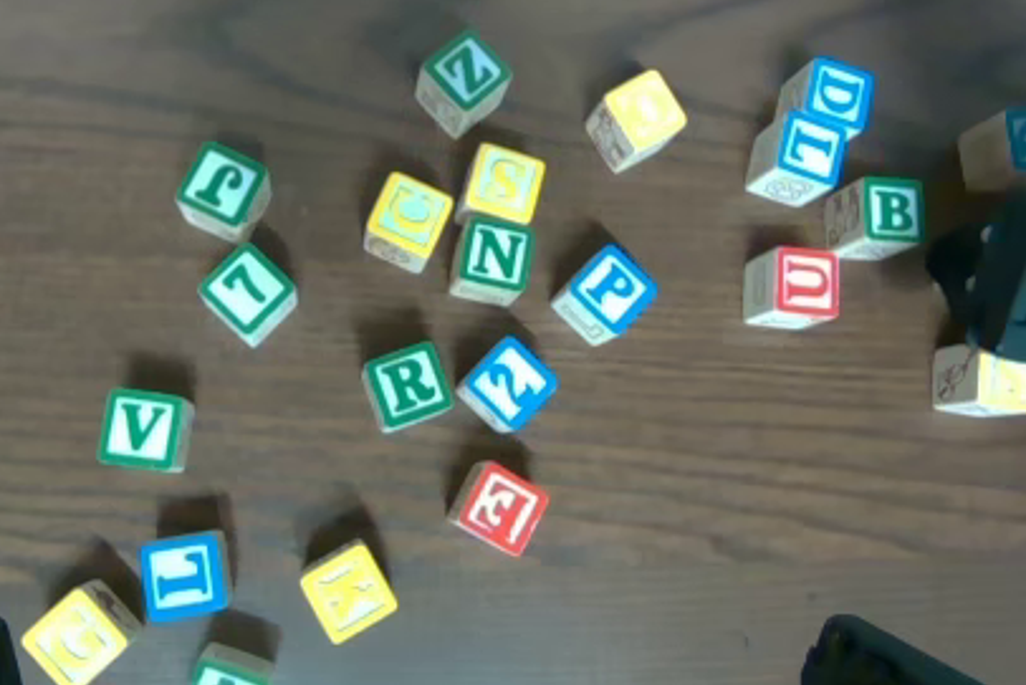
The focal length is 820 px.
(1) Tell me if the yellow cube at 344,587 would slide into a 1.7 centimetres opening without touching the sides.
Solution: No
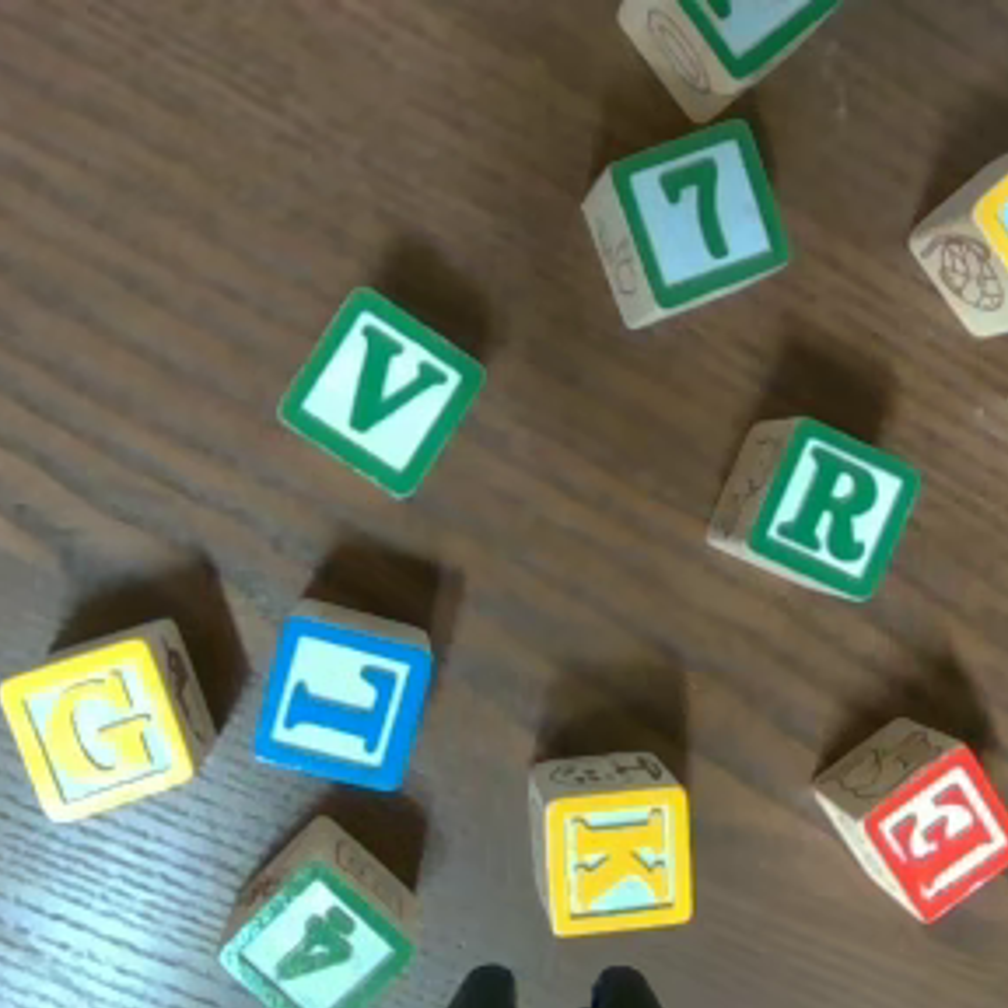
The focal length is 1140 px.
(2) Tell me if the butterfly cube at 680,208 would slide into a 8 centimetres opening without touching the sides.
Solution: Yes
